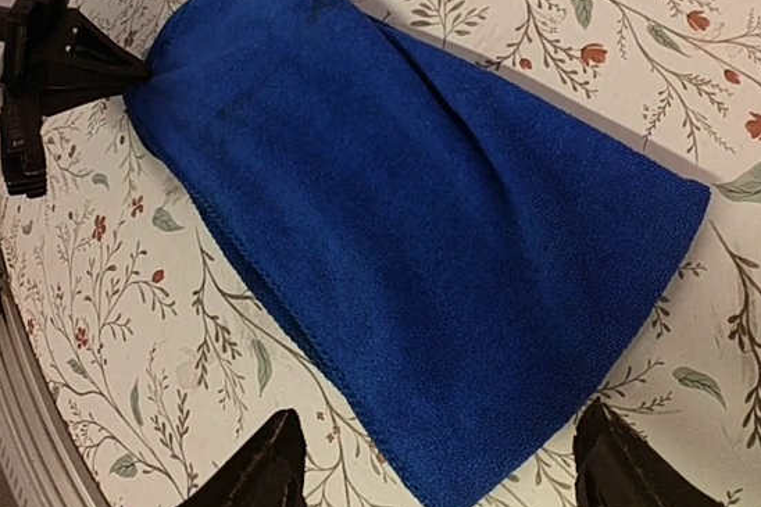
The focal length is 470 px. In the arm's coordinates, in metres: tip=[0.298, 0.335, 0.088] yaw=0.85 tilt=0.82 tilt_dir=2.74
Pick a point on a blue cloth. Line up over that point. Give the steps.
Blue cloth: at (461, 249)
Where the gripper would land: (501, 398)
Gap right in the picture ~ -0.013 m
Gap up in the picture ~ 0.056 m
Picture right, in the arm's axes = (cos(yaw), sin(yaw)) = (cos(0.85), sin(0.85)) = (0.660, 0.751)
Picture up, in the arm's axes = (-sin(yaw), cos(yaw)) = (-0.751, 0.660)
Move = gap right * picture right + gap up * picture up = -0.013 * (0.660, 0.751) + 0.056 * (-0.751, 0.660) = (-0.051, 0.027) m
Target = tip + move = (0.298, 0.335) + (-0.051, 0.027) = (0.247, 0.362) m
Length of the move = sqrt((-0.051)**2 + 0.027**2) = 0.058 m
Lined up already (within 0.02 m)? 0.058 >= 0.02, so no
